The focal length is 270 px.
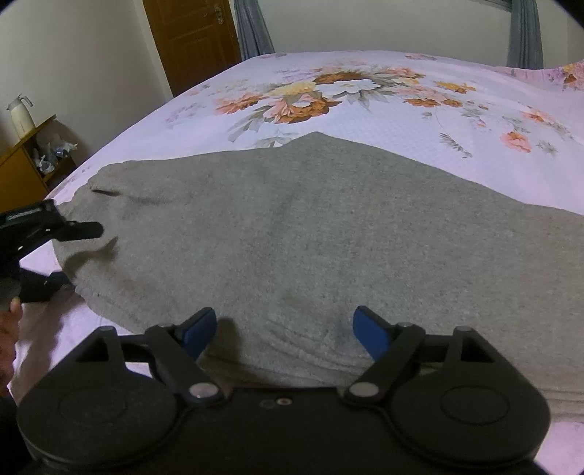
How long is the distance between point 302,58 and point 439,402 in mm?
1114

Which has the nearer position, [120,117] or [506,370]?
[506,370]

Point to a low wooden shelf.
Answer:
(22, 164)

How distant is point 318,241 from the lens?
0.654ft

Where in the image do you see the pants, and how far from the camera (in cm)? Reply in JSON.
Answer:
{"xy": [310, 226], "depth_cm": 21.1}

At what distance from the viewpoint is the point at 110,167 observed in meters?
0.323

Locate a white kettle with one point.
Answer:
[20,113]

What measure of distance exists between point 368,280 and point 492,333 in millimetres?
91

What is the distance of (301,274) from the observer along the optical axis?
183 millimetres

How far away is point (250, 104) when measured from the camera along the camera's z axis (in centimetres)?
47.5

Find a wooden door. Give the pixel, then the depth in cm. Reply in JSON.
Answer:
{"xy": [189, 40], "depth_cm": 166.0}

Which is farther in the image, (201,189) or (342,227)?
(201,189)

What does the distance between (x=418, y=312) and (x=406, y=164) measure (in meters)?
0.149

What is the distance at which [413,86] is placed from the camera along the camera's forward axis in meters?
0.442

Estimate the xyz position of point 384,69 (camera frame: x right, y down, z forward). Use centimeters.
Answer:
(25.4, -46.5, 56.9)

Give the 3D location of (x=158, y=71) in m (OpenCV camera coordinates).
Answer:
(-1.201, -1.652, 1.944)

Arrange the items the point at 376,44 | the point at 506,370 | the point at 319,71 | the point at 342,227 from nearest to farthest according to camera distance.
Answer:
the point at 506,370 < the point at 342,227 < the point at 319,71 < the point at 376,44

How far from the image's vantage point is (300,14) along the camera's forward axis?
1333 mm

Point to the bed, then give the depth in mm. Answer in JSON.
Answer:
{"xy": [475, 139], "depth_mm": 279}

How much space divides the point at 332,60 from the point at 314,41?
105.8 cm

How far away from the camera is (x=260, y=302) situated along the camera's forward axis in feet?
0.571

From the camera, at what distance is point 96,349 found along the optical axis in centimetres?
6.9
